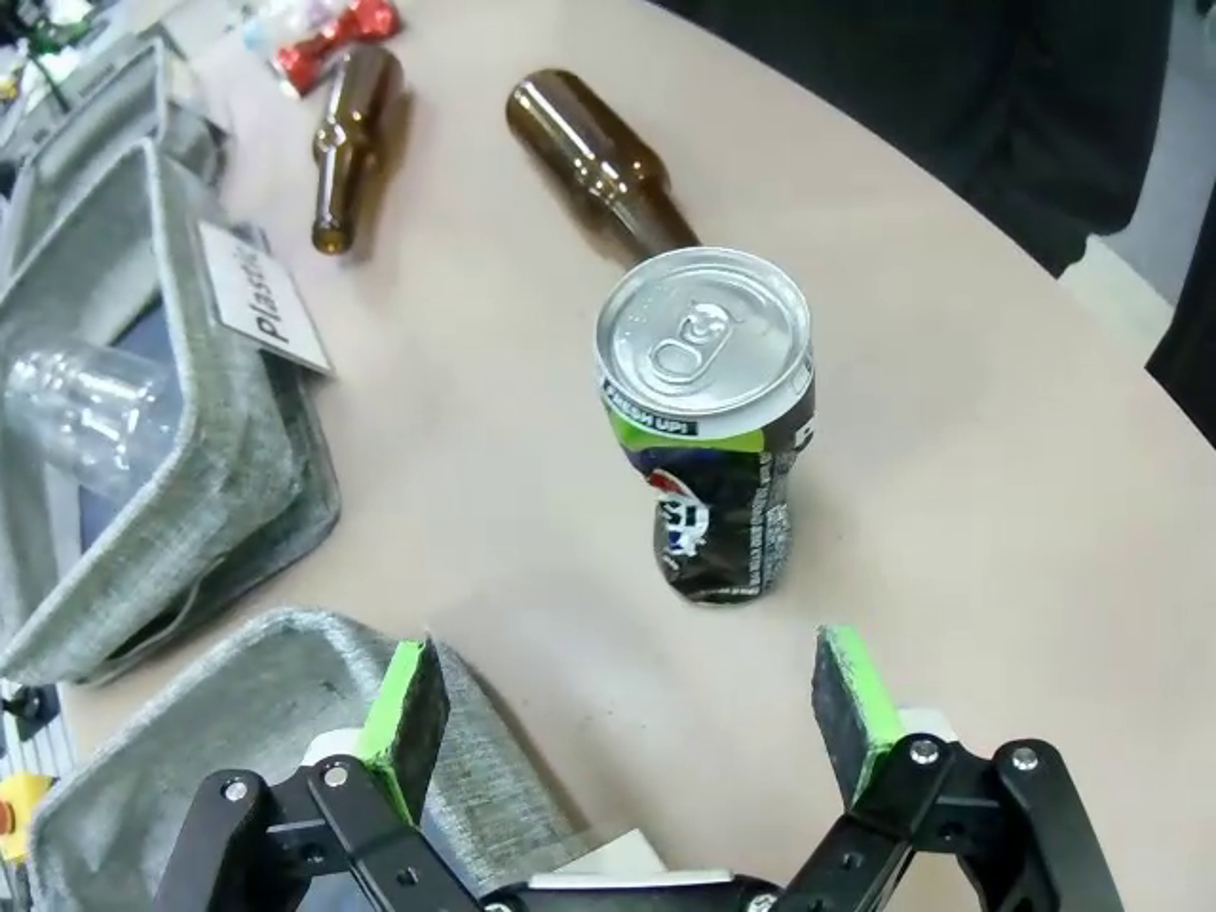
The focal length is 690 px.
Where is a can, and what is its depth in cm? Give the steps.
Location: (707, 428)
Endpoints: (615, 431), (812, 416)
Span in pixels = sqrt((812 - 615)^2 + (431 - 416)^2) = 198 px
Real span ≈ 4.9 cm
Distance = focal length * real span / span in pixels = 690 * 4.9 / 198 = 17.1 cm
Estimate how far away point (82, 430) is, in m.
0.30
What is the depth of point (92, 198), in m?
0.35
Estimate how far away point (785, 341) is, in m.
0.16
